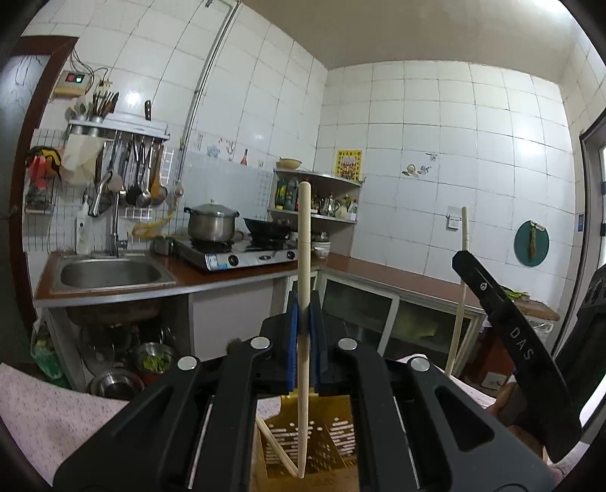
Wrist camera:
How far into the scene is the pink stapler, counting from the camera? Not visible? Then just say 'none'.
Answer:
none
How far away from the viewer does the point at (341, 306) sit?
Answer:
~4.8 ft.
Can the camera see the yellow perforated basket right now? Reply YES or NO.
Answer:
YES.
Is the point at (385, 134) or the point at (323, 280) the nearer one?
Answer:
The point at (323, 280).
